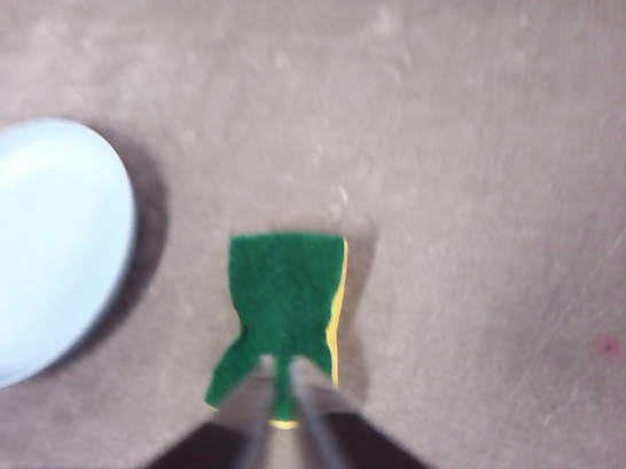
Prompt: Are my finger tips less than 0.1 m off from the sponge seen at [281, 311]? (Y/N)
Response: N

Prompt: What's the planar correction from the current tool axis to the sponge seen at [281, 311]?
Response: left: 0.001 m; down: 0.045 m

